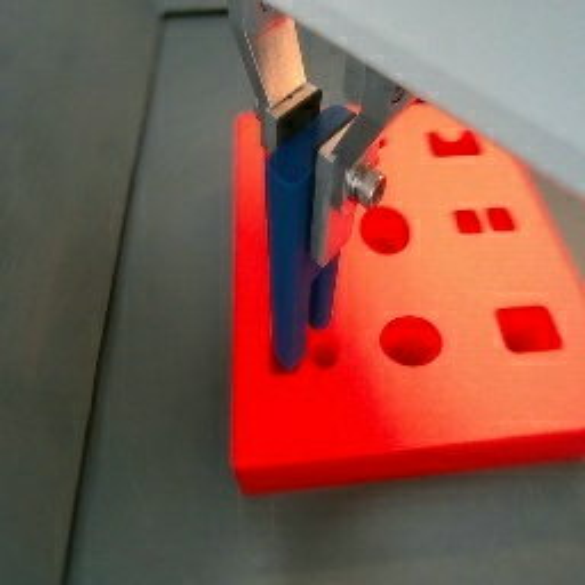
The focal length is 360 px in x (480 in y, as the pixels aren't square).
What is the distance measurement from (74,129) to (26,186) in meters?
0.070

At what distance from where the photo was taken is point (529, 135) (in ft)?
0.193

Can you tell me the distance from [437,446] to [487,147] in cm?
20.4

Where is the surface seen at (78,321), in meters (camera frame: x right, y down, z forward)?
(-0.150, 0.014, 0.258)

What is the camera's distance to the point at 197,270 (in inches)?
11.99

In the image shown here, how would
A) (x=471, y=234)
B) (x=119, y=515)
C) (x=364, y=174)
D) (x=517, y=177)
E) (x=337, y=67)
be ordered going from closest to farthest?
(x=364, y=174), (x=119, y=515), (x=471, y=234), (x=517, y=177), (x=337, y=67)

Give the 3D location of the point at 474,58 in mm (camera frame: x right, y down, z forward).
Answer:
(32, -30, 60)

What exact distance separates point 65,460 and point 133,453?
0.131 feet

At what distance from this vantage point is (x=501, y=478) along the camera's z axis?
230 millimetres

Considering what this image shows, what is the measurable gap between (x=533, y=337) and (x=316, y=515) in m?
0.168

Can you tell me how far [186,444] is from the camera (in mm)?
242

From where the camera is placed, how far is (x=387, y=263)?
0.801 feet

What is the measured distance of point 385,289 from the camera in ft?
0.772

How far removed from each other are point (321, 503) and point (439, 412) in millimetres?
85

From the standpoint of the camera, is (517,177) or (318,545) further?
(517,177)

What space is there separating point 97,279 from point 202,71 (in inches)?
10.03

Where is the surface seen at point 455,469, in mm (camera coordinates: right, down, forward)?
(108, 83, 226)

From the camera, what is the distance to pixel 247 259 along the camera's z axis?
24.7cm

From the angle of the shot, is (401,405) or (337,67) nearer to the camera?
(401,405)

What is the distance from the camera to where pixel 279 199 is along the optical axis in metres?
0.121

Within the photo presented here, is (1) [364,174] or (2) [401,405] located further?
(2) [401,405]

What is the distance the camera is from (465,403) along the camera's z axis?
7.91 inches

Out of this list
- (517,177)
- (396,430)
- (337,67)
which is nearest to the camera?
(396,430)
